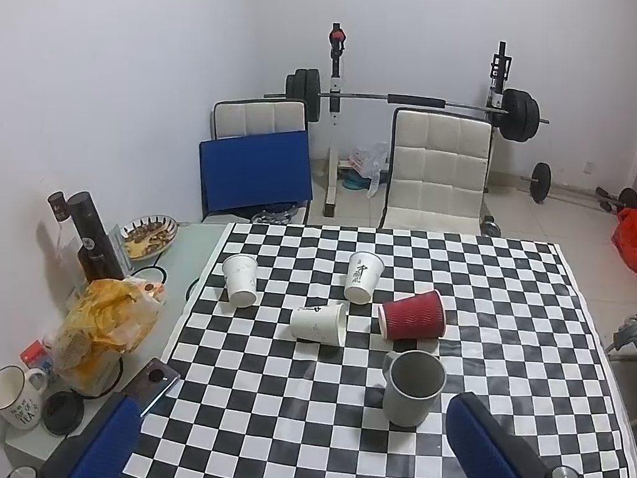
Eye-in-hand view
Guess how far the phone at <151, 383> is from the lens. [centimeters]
~63.8 cm
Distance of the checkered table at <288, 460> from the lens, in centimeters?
~53.6 cm
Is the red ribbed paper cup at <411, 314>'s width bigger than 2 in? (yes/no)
yes
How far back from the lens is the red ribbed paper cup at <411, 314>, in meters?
~0.648 m
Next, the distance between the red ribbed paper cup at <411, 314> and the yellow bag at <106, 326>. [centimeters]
~50.2 cm
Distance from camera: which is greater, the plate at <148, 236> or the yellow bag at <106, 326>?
the plate
